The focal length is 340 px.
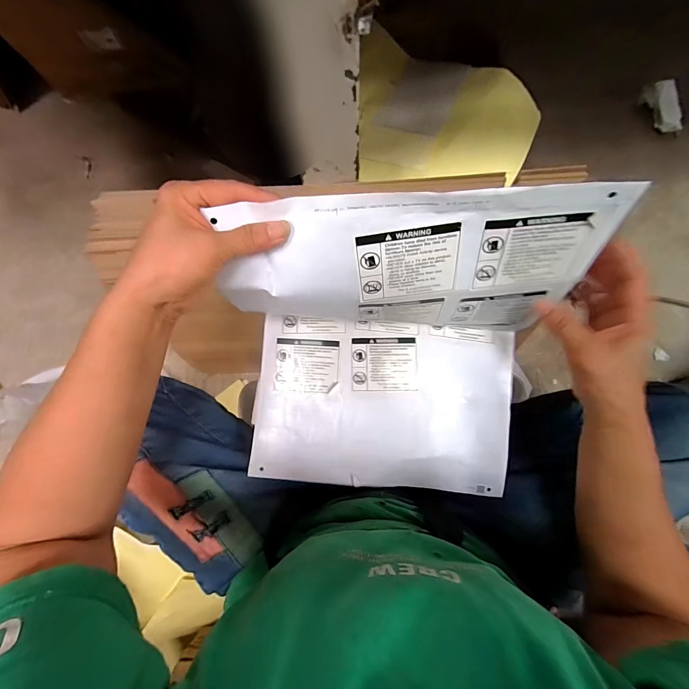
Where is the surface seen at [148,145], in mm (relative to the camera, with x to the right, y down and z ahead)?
(-520, -527, 913)

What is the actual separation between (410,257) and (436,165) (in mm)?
399

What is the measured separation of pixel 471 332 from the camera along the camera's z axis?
0.43 m

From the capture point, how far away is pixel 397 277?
28.8 cm

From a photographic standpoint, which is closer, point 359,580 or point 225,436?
point 359,580

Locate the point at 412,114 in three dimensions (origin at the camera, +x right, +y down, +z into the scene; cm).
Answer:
(12.0, -40.4, 60.5)

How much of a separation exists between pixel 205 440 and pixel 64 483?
19.0cm

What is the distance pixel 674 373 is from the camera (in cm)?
78.4

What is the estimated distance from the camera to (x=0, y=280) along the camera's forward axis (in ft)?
3.09

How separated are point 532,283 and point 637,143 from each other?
99.1 centimetres

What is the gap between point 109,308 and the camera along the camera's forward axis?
231 millimetres

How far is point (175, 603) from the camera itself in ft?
2.21

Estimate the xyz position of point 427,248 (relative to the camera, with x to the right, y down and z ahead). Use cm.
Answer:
(6.5, -7.5, 26.9)

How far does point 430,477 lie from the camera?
0.41 metres

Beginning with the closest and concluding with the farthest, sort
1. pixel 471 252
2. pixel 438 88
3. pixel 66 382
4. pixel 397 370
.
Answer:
pixel 66 382 < pixel 471 252 < pixel 397 370 < pixel 438 88

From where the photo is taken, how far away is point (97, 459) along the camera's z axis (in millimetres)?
247

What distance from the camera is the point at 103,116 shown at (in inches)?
36.97

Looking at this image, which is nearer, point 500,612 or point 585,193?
point 500,612

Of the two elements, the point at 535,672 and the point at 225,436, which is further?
the point at 225,436

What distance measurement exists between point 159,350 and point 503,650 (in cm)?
28.9

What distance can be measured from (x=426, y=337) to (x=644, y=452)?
22.9cm

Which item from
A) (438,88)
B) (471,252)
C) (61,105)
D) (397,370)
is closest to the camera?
(471,252)

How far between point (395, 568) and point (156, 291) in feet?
0.82
